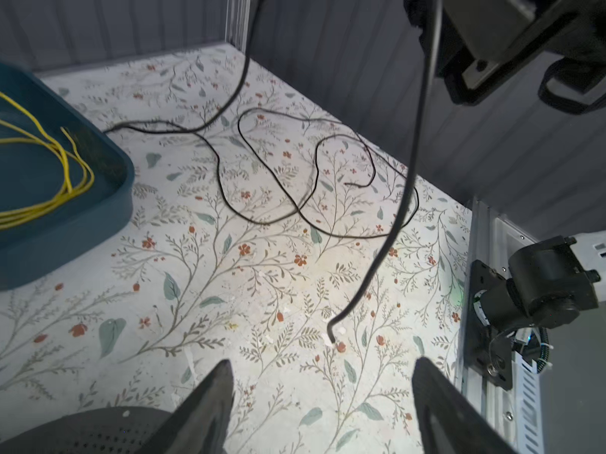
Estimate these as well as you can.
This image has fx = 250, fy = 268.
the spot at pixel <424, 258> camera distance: 42.4 cm.
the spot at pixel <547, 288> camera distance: 28.0 cm.
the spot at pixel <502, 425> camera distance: 29.8 cm.
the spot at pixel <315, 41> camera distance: 60.5 cm.
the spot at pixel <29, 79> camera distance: 31.2 cm.
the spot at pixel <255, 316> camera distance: 29.5 cm.
